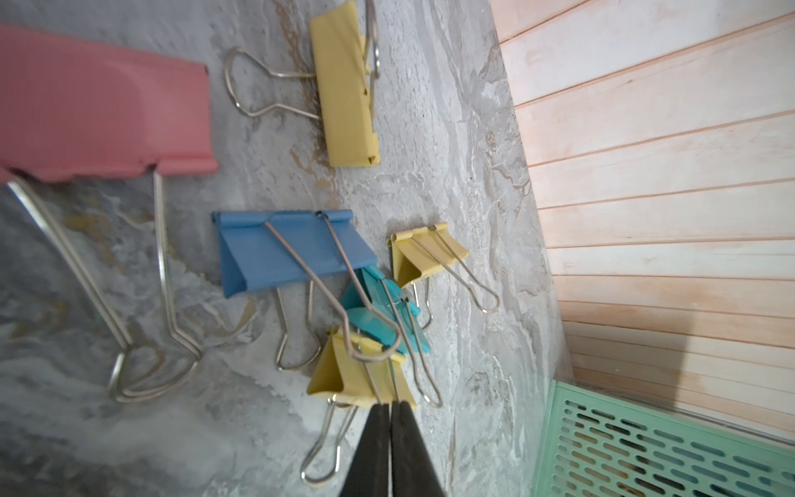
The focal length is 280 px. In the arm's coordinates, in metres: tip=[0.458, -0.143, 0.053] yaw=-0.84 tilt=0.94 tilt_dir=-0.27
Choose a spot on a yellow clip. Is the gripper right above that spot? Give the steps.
Yellow clip: pixel (338, 42)
Going straight down, the gripper lands at: (385, 408)
Offset right in the image ≈ -0.006 m
Offset up in the image ≈ 0.124 m
Image right, in the arm's axes = (cos(yaw), sin(yaw)) = (cos(-0.84), sin(-0.84)) = (0.667, -0.745)
Image up, in the arm's axes = (-sin(yaw), cos(yaw)) = (0.745, 0.667)
Move = offset right × image right + offset up × image up = -0.006 × (0.667, -0.745) + 0.124 × (0.745, 0.667) = (0.088, 0.087) m
Goal = tip + move = (0.458, -0.143) + (0.088, 0.087) = (0.546, -0.056) m
Distance to move = √(0.088² + 0.087²) = 0.124 m
Lined up (within 0.02 m)? 0.124 ≥ 0.02, so no
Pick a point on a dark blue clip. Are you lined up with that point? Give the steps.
Dark blue clip: pixel (258, 263)
Going straight down, the gripper lands at: (385, 408)
Offset right in the image ≈ -0.035 m
Offset up in the image ≈ 0.048 m
Image right, in the arm's axes = (cos(yaw), sin(yaw)) = (cos(-0.84), sin(-0.84)) = (0.667, -0.745)
Image up, in the arm's axes = (-sin(yaw), cos(yaw)) = (0.745, 0.667)
Move = offset right × image right + offset up × image up = -0.035 × (0.667, -0.745) + 0.048 × (0.745, 0.667) = (0.012, 0.058) m
Goal = tip + move = (0.458, -0.143) + (0.012, 0.058) = (0.470, -0.085) m
Distance to move = √(0.012² + 0.058²) = 0.059 m
Lined up (within 0.02 m)? 0.059 ≥ 0.02, so no
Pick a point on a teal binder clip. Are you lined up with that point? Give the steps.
Teal binder clip: pixel (382, 288)
Going straight down, the gripper lands at: (385, 408)
Offset right in the image ≈ 0.024 m
Offset up in the image ≈ 0.035 m
Image right, in the arm's axes = (cos(yaw), sin(yaw)) = (cos(-0.84), sin(-0.84)) = (0.667, -0.745)
Image up, in the arm's axes = (-sin(yaw), cos(yaw)) = (0.745, 0.667)
Move = offset right × image right + offset up × image up = 0.024 × (0.667, -0.745) + 0.035 × (0.745, 0.667) = (0.042, 0.005) m
Goal = tip + move = (0.458, -0.143) + (0.042, 0.005) = (0.500, -0.138) m
Distance to move = √(0.042² + 0.005²) = 0.042 m
Lined up (within 0.02 m)? 0.042 ≥ 0.02, so no
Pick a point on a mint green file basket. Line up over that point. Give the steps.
Mint green file basket: pixel (617, 449)
Going straight down, the gripper lands at: (385, 408)
Offset right in the image ≈ 0.383 m
Offset up in the image ≈ -0.188 m
Image right, in the arm's axes = (cos(yaw), sin(yaw)) = (cos(-0.84), sin(-0.84)) = (0.667, -0.745)
Image up, in the arm's axes = (-sin(yaw), cos(yaw)) = (0.745, 0.667)
Move = offset right × image right + offset up × image up = 0.383 × (0.667, -0.745) + (-0.188) × (0.745, 0.667) = (0.115, -0.411) m
Goal = tip + move = (0.458, -0.143) + (0.115, -0.411) = (0.573, -0.554) m
Distance to move = √(0.115² + (-0.411)²) = 0.427 m
Already lined up (within 0.02 m)? 0.427 ≥ 0.02, so no
